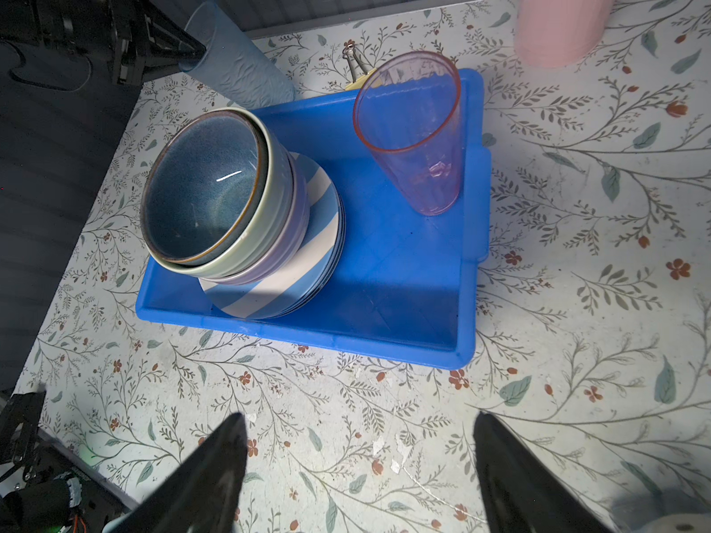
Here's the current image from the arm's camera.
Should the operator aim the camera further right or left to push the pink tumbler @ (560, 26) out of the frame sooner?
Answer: left
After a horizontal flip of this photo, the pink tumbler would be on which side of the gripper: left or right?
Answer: left
